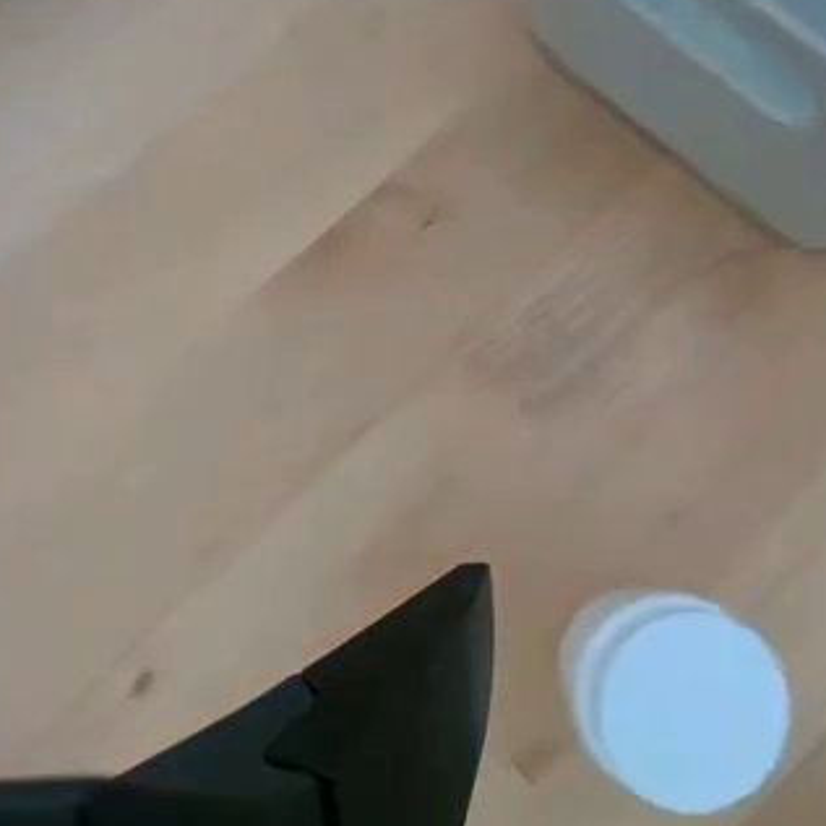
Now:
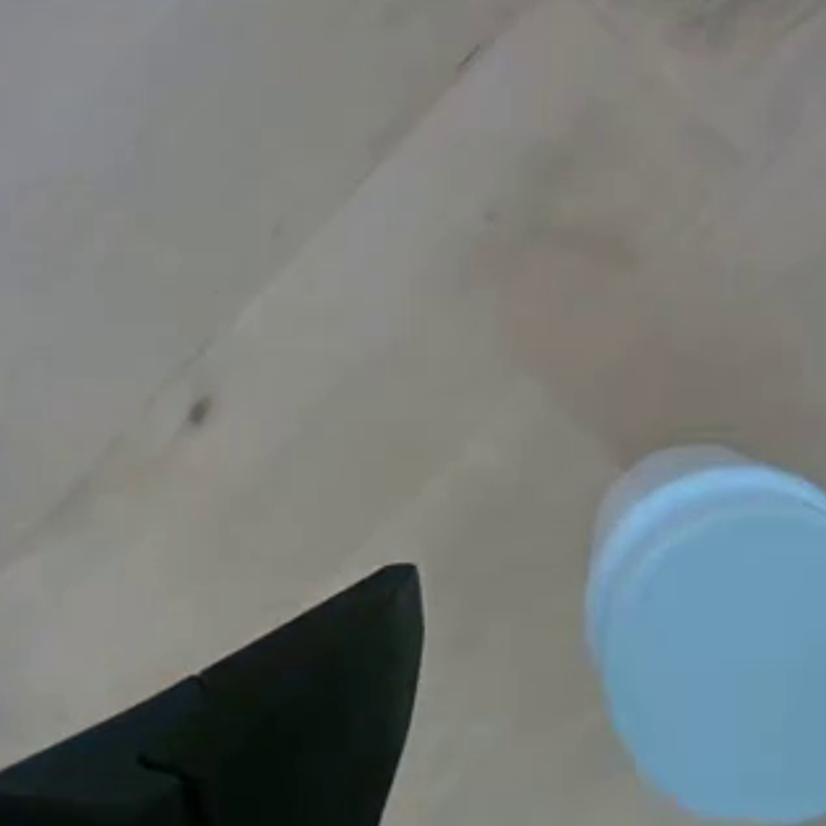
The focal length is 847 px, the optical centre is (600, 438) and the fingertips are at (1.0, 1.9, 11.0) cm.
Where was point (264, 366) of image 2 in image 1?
[198, 646]
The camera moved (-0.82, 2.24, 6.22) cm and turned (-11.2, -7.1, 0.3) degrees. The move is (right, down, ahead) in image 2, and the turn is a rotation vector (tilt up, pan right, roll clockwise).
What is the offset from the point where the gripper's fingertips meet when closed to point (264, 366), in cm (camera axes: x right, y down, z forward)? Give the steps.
Same point in image 1: (198, 646)
Lens distortion: small
Without the rotation = (198, 646) rotated by (11.2, 7.1, -0.3) degrees = (330, 472)
Parallax in y = 472 − 366 = 106 px
Pixels from centre = 472 − 438 = 34 px
Depth = (focal length × move down − pixels from centre × move ahead) / parallax = (847 × 2.24 − 34 × 6.22) / 106 = (1897.28 − 211.48) / 106 = 1685.8 / 106 = 15.9 cm
Right of the camera = (x − centre x) × depth / focal length = (264 − 600) × 15.9 / 847 = -6.3 cm
Down from the camera = (y − centre y) × depth / focal length = (366 − 438) × 15.9 / 847 = -1.4 cm
From the fingertips = (right, down, depth) − fingertips = (-6.3, -1.4, 15.9) − (1.0, 1.9, 11.0) = (-7.3, -3.3, 4.9) cm
If I closed now, would that point be between the fingertips? no
